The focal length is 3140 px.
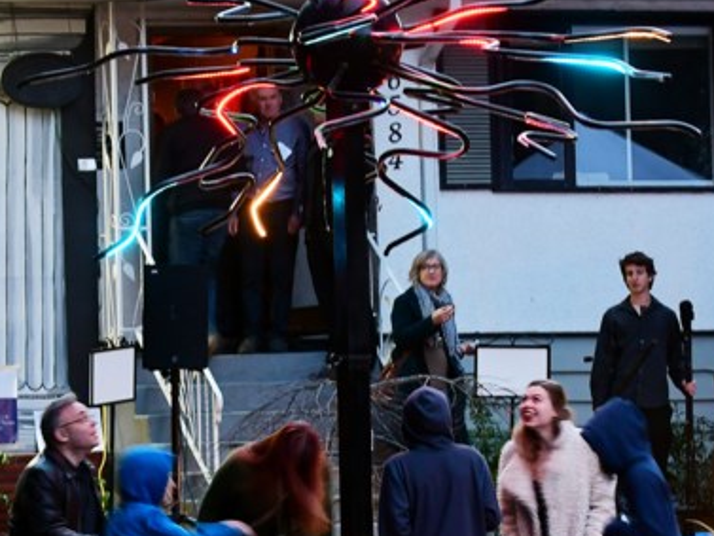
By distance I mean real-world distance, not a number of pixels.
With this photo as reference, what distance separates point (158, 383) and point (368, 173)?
9.00m

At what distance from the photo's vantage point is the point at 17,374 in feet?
74.6

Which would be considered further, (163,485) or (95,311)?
(95,311)

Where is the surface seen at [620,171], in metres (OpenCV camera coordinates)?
(2.01, -0.74, 23.94)

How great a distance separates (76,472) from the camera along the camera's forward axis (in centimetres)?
1285

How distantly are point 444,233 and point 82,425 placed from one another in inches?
422

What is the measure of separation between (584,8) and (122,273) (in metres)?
4.03

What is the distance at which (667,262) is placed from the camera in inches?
929

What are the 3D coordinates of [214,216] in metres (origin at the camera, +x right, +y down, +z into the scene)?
(-1.00, -0.36, 22.17)

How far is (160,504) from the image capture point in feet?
39.9

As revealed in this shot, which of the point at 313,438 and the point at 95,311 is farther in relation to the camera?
the point at 95,311

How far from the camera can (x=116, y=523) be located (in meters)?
12.1

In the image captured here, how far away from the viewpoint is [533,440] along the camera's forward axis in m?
12.8

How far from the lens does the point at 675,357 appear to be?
19.2 meters

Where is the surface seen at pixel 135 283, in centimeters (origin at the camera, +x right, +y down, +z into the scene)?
(-161, 11, 2281)

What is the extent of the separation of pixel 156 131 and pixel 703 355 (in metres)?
4.63

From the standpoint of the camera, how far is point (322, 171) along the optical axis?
15912 mm

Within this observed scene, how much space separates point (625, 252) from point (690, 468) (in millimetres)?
3381

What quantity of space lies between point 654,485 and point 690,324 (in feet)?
29.7

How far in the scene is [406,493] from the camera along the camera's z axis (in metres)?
12.1
